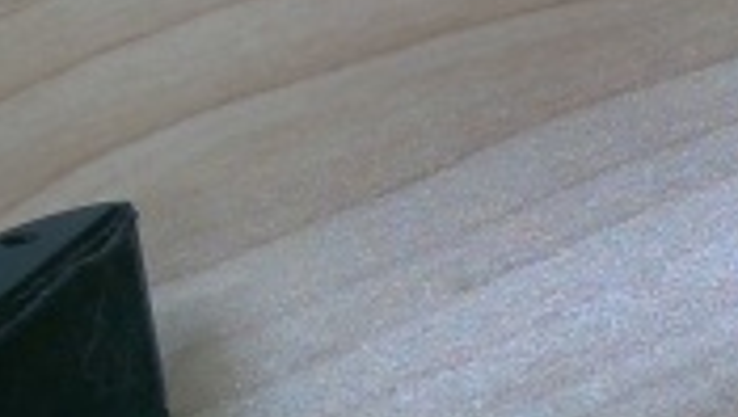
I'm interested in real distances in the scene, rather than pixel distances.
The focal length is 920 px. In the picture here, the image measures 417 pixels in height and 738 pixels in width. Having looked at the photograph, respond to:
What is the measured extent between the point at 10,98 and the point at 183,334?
39mm

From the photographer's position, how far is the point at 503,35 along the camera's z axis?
11.5cm

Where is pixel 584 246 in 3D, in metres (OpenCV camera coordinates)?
(0.024, 0.004, 0.101)

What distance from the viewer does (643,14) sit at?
4.46 inches

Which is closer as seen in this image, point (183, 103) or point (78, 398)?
point (78, 398)

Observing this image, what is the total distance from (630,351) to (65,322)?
0.055 meters

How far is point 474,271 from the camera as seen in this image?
102 millimetres

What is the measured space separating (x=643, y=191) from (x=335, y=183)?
0.036 m

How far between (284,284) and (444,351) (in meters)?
0.020

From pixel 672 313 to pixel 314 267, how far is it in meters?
0.040

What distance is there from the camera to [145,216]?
0.112 meters

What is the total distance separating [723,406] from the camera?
9.1 centimetres

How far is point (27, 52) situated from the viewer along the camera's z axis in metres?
0.125

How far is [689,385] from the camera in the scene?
0.093 metres

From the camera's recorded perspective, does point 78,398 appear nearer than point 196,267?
Yes

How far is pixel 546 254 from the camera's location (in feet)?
0.334

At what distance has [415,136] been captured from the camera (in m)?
0.111

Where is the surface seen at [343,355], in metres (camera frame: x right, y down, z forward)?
(-0.002, 0.016, 0.101)

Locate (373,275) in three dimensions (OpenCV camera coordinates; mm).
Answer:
(1, 8, 104)

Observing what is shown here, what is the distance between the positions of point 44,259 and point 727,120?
2.93 inches

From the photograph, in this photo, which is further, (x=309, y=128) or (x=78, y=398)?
(x=309, y=128)
